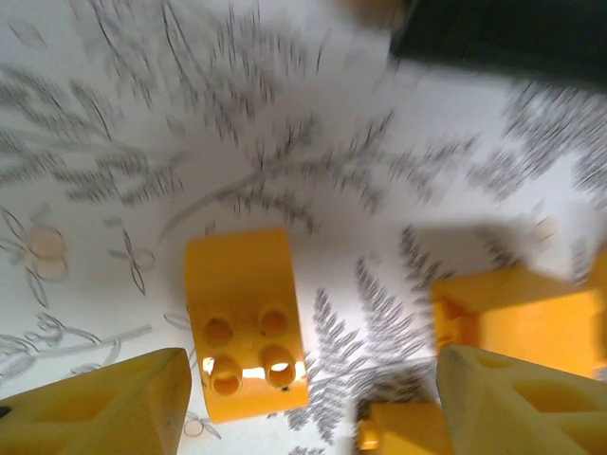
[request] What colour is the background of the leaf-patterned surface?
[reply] White or light grey
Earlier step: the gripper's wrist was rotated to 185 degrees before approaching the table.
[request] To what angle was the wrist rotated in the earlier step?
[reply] 185 degrees
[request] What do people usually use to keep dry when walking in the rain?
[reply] An umbrella or raincoat
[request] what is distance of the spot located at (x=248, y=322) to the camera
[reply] It's roughly 10.4 cm from the lens.
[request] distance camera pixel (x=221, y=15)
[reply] That's 11.3 cm.
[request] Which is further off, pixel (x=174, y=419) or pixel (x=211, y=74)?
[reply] My answer is pixel (x=211, y=74).
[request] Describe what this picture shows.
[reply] A gripper's two fingers reach towards an orange-yellow block with four round holes or studs, lying on a pale surface printed with leafy sprigs, with more similar-coloured blocks to the right and a dark object at the top.
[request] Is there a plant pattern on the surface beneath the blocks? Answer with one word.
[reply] Yes
